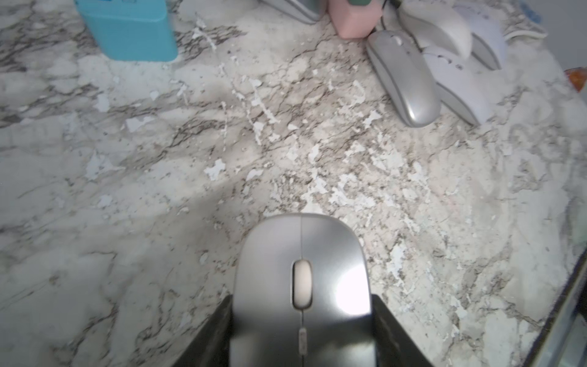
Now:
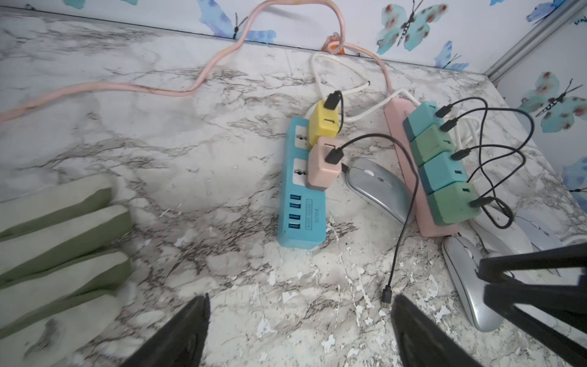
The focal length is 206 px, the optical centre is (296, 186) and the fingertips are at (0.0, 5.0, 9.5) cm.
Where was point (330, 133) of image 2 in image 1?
out of view
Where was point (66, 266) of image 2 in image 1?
out of view
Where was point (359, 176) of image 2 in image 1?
out of view
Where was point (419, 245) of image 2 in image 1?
[338, 49]
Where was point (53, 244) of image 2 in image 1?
out of view
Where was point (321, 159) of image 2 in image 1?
out of view
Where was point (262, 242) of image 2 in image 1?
[73, 57]
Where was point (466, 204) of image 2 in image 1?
out of view
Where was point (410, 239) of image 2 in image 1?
[325, 43]
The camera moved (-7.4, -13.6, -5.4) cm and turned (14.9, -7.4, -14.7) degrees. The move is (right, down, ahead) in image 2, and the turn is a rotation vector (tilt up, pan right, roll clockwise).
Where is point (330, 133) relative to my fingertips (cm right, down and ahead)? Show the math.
Match in image 1: out of view, so can't triangulate
Depth ~ 23.3 cm
Right of the camera ~ 3.9 cm
Down from the camera ~ -5.6 cm
From the fingertips = (right, down, depth) - fingertips = (3.9, -5.6, 23.3) - (0.0, 5.0, 9.5) = (3.9, -10.6, 13.8) cm
Between the fingers? no
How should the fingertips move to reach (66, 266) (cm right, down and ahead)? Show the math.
Match in image 1: out of view, so can't triangulate
Depth ~ 17.3 cm
Right of the camera ~ -19.4 cm
Down from the camera ~ 6.2 cm
From the fingertips = (right, down, depth) - fingertips = (-19.4, 6.2, 17.3) - (0.0, 5.0, 9.5) = (-19.4, 1.2, 7.8) cm
Between the fingers? no
